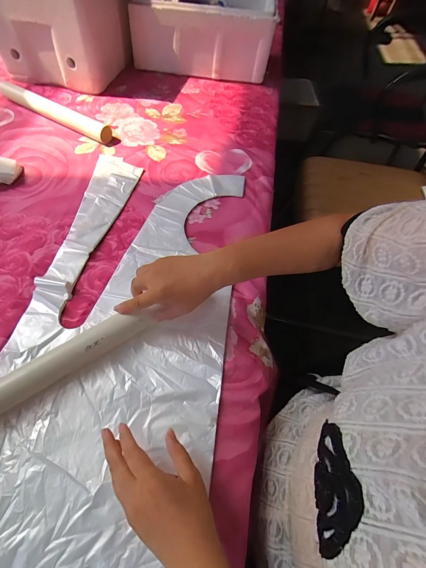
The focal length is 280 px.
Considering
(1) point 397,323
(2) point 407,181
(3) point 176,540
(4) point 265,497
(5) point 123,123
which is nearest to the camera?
(3) point 176,540

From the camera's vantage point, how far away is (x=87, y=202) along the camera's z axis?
21.03 inches

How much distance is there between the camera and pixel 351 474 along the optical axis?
0.23m

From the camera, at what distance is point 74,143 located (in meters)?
0.62

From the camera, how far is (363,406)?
0.25m

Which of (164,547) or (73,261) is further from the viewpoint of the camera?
(73,261)

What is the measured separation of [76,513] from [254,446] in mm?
214

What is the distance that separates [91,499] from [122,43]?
1.01 metres

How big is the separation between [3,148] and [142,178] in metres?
0.33

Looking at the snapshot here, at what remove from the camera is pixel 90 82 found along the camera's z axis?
71.7cm

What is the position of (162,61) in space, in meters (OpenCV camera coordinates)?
(-0.154, -0.633, 0.812)

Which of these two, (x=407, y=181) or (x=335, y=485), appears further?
(x=407, y=181)

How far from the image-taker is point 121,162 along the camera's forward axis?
60.1 cm

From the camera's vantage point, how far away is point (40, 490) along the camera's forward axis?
286mm

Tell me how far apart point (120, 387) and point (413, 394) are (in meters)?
0.31

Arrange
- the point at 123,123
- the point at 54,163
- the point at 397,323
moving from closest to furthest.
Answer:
1. the point at 397,323
2. the point at 54,163
3. the point at 123,123

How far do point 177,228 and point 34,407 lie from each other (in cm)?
35.9

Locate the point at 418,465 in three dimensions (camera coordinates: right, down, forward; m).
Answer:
(0.133, 0.121, 0.196)

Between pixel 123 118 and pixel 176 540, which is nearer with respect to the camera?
pixel 176 540

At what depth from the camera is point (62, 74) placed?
0.71 meters

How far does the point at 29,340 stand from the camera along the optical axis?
370mm

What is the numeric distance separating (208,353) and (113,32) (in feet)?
2.78

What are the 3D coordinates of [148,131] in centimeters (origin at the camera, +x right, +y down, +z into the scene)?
(-16.3, -36.9, 68.1)
